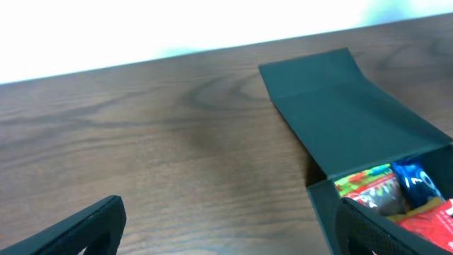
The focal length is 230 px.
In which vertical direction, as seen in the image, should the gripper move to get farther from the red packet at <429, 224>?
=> up
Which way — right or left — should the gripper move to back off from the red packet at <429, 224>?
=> left
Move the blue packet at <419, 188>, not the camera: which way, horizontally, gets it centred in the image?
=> left
